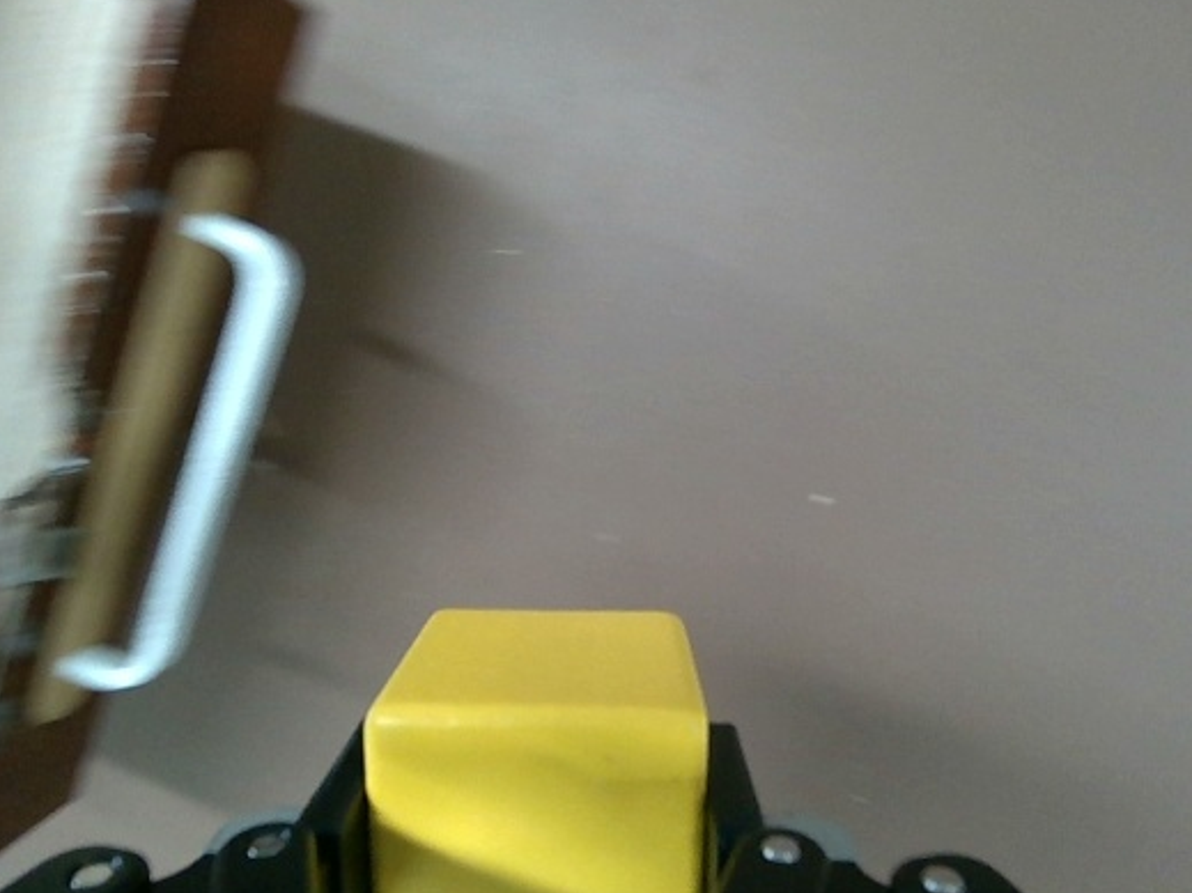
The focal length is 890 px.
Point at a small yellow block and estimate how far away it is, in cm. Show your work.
Pixel: (538, 742)
Opposite edges: (370, 803), (701, 803)
Apparent size = 701 − 370 = 331 px
Real size ≈ 4.8 cm
Distance = focal length × real size / apparent size = 890 × 4.8 / 331 = 12.9 cm
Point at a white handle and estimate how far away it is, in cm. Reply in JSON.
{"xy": [267, 272], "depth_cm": 28.6}
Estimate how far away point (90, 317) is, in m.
0.26
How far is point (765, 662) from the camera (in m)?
0.43
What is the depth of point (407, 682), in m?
0.14
